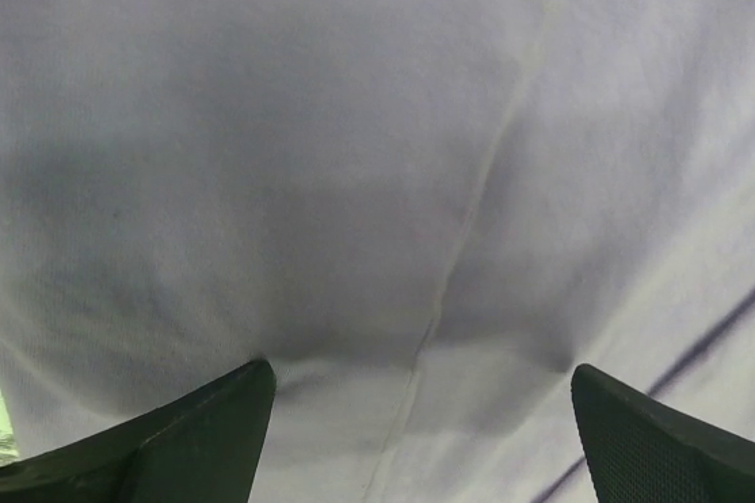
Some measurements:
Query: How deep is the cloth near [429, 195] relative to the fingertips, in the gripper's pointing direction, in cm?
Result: 1.1 centimetres
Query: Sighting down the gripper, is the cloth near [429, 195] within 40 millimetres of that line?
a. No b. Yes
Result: a.
